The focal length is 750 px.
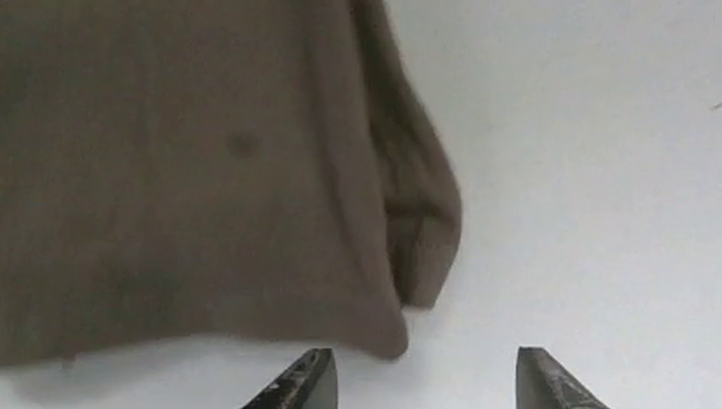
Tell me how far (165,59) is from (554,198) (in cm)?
10.2

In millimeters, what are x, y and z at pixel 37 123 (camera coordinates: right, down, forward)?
(-89, -22, 217)

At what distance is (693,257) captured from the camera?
0.540 feet

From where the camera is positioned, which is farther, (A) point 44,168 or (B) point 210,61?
(A) point 44,168

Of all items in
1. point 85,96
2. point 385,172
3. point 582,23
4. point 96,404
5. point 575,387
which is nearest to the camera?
point 575,387

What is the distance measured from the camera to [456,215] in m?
0.184

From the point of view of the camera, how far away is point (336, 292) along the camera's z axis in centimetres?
19.2

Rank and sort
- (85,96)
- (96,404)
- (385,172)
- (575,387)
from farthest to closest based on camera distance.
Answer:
(96,404), (85,96), (385,172), (575,387)

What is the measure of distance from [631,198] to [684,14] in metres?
0.041

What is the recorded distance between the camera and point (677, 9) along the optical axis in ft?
0.504

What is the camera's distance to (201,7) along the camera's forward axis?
0.609ft

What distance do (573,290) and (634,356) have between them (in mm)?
22

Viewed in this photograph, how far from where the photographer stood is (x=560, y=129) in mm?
171

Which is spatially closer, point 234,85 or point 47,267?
point 234,85

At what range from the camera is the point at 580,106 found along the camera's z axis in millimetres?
167

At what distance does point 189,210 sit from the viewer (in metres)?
0.202

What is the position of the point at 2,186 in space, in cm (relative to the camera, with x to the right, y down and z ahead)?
(-10.3, -0.5, 22.7)

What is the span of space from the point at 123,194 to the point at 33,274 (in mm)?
44

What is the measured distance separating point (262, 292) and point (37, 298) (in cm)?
7.5

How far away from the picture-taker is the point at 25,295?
0.230 m

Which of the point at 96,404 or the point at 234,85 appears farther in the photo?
the point at 96,404

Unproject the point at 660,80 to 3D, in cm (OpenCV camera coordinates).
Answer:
(6.5, -2.7, 15.8)

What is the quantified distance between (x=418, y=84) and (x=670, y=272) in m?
0.075
